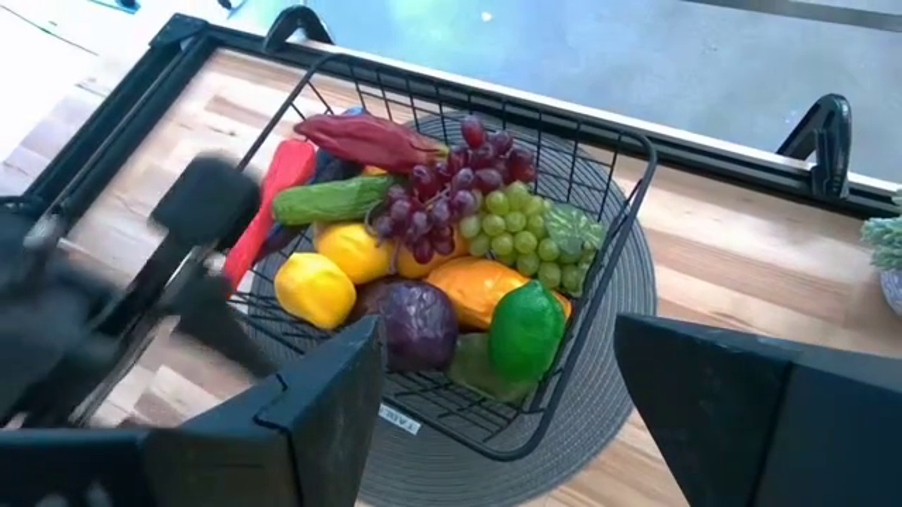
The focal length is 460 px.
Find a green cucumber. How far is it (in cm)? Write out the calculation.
Pixel: (333, 202)
Edge pixels: (333, 182), (340, 221)
Apparent size = sqrt((340 - 333)^2 + (221 - 182)^2) = 40 px
Actual size: about 3.1 cm
Distance = focal length * actual size / apparent size = 460 * 3.1 / 40 = 35.6 cm
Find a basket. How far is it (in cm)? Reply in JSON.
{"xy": [578, 145], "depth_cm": 45.6}
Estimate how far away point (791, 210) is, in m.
0.392
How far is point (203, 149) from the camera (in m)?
0.544
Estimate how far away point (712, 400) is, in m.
0.072
